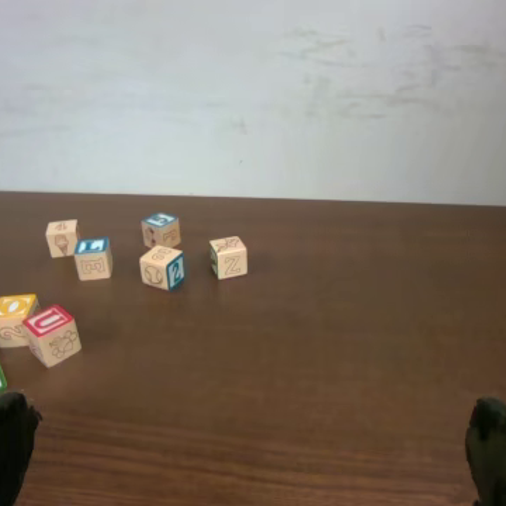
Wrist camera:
What gripper opening do I need for the yellow-faced cube at (228, 248) in meters?
Answer: 0.036 m.
Depth to the yellow-faced cube at (228, 248), please. I need it in meters.
Answer: 0.447 m.
Give me the range from the camera to the pale tan block at (62, 231). I need it in meters.
Answer: 0.487 m.
